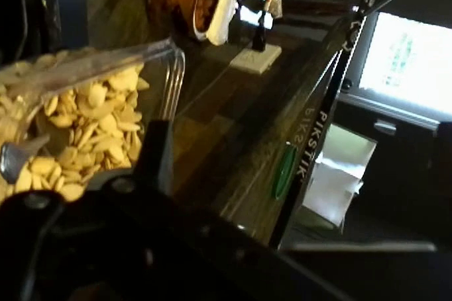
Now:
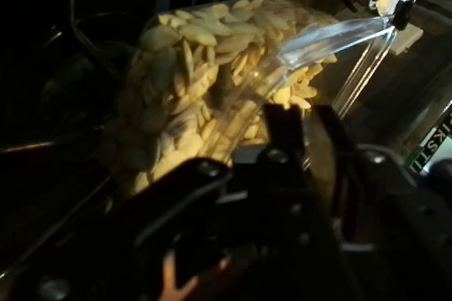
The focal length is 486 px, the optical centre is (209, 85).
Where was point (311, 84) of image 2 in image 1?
[137, 109]
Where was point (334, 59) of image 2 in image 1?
[146, 85]
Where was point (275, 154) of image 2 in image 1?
on the gripper
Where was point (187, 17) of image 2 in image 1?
out of view
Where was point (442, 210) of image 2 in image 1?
on the gripper
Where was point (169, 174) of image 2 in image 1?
on the gripper
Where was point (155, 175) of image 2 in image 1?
out of view
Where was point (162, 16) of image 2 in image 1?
out of view
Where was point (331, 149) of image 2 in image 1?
on the gripper
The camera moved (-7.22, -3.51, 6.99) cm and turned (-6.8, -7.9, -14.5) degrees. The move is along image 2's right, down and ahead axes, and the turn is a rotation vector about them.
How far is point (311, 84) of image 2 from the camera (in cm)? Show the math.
Same point in image 1: (137, 109)
Lens distortion: small
Without the rotation = (137, 109) rotated by (6.8, 7.9, 14.5) degrees = (207, 42)
Shift in x = 207 − 311 = -104 px
Pixels from centre = 207 − 209 = -2 px
Depth = (focal length × move right − pixels from centre × move ahead) / shift = (486 × (-7.22) − (-2) × 6.99) / (-104) = (-3508.92 − (-13.98)) / (-104) = -3494.94 / (-104) = 33.6 cm
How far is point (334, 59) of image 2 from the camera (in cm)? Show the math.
Same point in image 1: (146, 85)
Lens distortion: small
Without the rotation = (146, 85) rotated by (6.8, 7.9, 14.5) degrees = (222, 20)
Shift in x = 222 − 334 = -112 px
Pixels from centre = 222 − 209 = 13 px
Depth = (focal length × move right − pixels from centre × move ahead) / shift = (486 × (-7.22) − 13 × 6.99) / (-112) = (-3508.92 − 90.87) / (-112) = -3599.79 / (-112) = 32.1 cm
